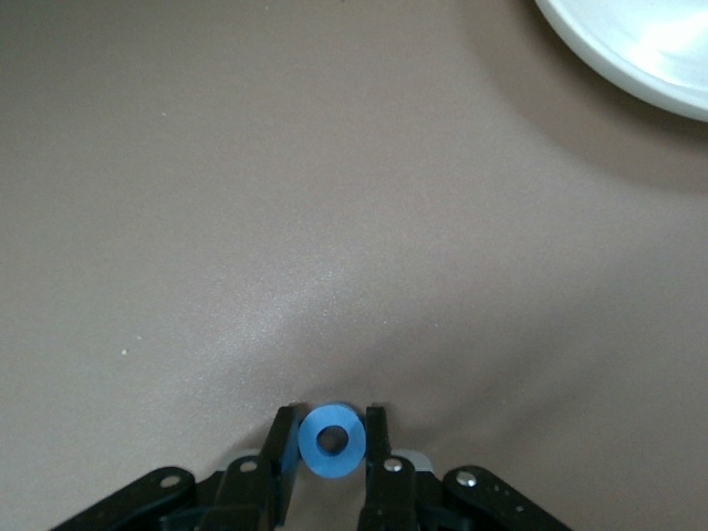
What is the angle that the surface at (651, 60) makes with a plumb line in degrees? around 86°
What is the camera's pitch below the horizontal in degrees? around 79°
